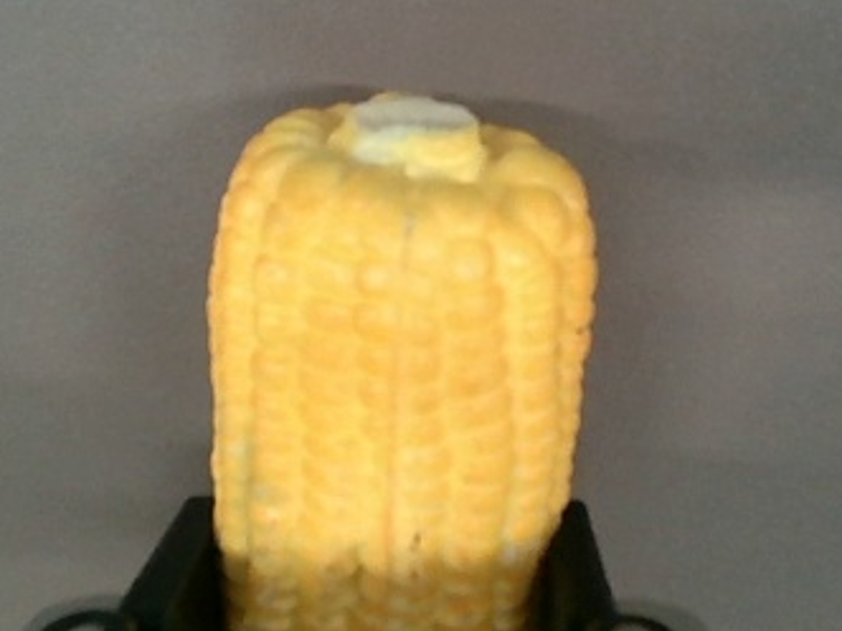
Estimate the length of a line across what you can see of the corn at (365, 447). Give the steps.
True size ≈ 4.6 cm
Edge pixels: (214, 447), (571, 447)
Size in pixels = 571 − 214 = 357 px
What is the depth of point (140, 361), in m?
0.166
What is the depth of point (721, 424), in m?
0.165
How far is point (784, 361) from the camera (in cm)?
16.1
